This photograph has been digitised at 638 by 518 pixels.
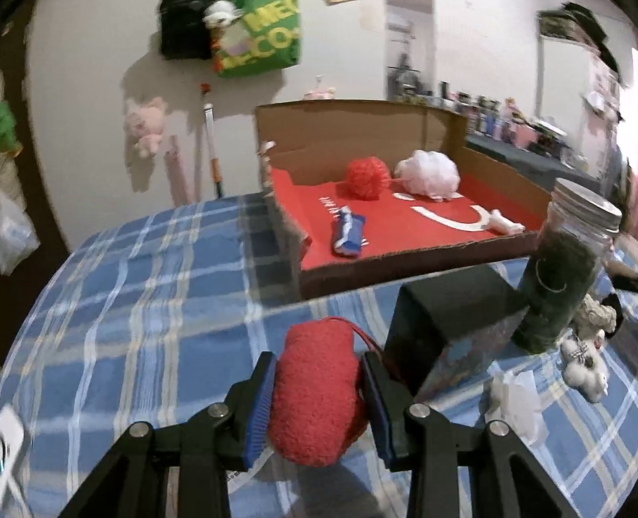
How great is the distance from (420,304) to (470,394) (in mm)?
79

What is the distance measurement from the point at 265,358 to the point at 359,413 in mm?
45

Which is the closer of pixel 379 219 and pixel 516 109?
pixel 379 219

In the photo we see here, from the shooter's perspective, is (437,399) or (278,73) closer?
(437,399)

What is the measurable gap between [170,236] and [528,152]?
5.056 ft

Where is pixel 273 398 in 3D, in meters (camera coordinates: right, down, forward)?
(-0.018, 0.054, 0.097)

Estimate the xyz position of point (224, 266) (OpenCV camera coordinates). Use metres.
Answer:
(-0.092, 0.006, 0.256)

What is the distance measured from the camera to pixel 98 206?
102.3 cm

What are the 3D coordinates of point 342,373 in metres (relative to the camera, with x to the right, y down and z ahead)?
(0.010, 0.046, 0.103)

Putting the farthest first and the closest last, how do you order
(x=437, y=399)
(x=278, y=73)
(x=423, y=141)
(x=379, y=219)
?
(x=278, y=73)
(x=423, y=141)
(x=379, y=219)
(x=437, y=399)

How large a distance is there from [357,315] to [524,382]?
0.135m

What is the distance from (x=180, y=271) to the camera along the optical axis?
252 mm

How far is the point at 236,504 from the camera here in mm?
90

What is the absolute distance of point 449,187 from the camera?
0.373 m

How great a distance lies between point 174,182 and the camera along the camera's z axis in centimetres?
110.9

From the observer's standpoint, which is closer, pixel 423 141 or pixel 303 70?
pixel 423 141

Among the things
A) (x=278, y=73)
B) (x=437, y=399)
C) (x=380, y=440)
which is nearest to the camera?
(x=380, y=440)

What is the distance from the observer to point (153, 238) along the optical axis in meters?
0.319

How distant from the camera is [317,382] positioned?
9.6 centimetres

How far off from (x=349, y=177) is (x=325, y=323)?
0.296 m

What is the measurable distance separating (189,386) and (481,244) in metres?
0.259

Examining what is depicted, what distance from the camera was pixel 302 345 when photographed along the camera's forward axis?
0.373 ft

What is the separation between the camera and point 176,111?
94.7cm
